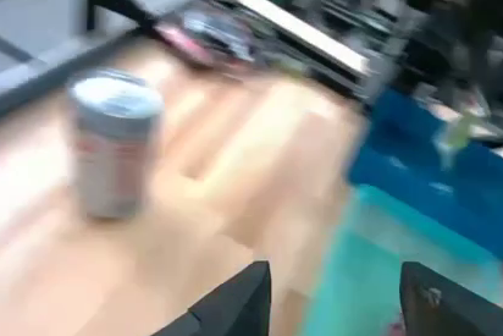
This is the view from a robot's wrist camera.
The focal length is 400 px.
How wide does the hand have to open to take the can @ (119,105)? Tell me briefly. 60 mm
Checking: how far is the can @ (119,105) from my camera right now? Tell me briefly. Maybe 291 mm.
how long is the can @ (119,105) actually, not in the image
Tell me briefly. Maybe 128 mm.
